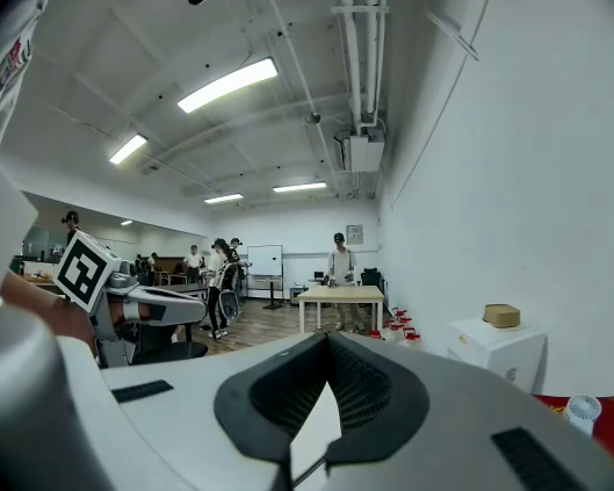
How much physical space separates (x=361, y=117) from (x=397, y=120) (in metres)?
0.598

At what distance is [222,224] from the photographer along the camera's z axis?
603.8 cm

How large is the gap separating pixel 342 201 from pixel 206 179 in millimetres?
4002

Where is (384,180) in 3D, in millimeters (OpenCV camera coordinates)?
(1583, -1352, 3272)

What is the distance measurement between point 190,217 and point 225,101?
13.289 feet

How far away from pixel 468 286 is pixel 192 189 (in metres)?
6.512

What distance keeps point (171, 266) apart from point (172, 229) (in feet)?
4.582

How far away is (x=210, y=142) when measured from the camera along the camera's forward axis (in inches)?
116.15

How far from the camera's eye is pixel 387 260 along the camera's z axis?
3.641 m

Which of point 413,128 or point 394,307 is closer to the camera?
point 413,128

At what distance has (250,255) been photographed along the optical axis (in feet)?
18.495

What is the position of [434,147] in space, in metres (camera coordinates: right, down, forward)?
(1.034, -0.815, 1.115)

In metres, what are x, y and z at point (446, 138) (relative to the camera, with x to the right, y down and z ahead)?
(0.977, -0.775, 0.912)

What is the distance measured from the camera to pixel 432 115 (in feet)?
3.347

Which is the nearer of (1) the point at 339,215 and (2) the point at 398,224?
(2) the point at 398,224

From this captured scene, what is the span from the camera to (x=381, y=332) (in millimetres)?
1520

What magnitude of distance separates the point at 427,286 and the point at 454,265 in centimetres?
56.0

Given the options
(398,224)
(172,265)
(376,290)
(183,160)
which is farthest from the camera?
(172,265)

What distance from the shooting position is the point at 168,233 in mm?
4751

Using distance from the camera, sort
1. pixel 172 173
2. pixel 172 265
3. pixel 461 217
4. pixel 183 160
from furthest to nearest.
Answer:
pixel 172 265 > pixel 172 173 > pixel 183 160 > pixel 461 217

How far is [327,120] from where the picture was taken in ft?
8.130

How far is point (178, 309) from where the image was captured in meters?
0.184
